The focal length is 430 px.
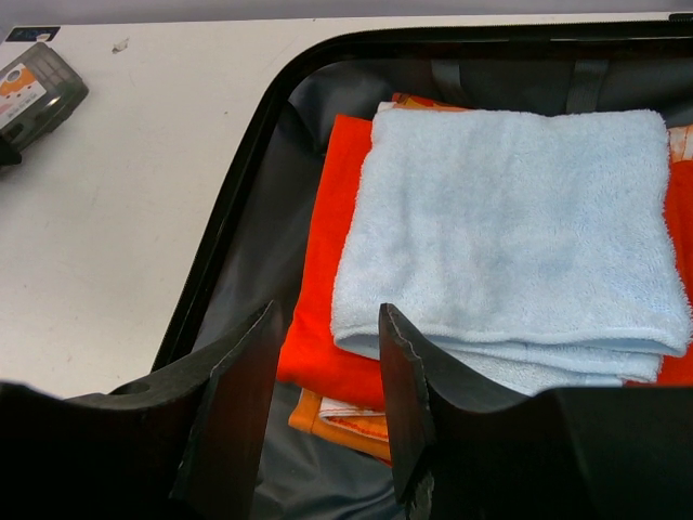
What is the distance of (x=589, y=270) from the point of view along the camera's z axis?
0.226 m

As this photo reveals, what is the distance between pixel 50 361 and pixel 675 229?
0.550 metres

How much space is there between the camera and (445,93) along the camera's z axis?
36.5 cm

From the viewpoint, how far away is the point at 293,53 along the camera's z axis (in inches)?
21.47

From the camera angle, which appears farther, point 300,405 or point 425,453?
point 300,405

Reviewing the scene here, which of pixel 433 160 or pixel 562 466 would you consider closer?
pixel 562 466

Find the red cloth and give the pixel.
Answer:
(330, 272)

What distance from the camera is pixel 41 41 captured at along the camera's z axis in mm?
700

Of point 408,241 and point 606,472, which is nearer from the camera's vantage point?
point 606,472

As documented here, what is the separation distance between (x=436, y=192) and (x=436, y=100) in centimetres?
15.7

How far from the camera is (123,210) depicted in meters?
0.502

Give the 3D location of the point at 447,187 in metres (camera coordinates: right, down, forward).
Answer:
(0.061, -0.047, 0.255)

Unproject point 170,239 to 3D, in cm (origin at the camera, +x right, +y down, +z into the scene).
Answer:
(-19.5, -2.9, 46.8)

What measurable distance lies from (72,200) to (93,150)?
0.079 m

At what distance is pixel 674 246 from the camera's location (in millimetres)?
237

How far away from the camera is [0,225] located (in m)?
0.541

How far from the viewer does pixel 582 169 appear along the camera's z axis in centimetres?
24.6

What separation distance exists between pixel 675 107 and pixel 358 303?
0.299 meters
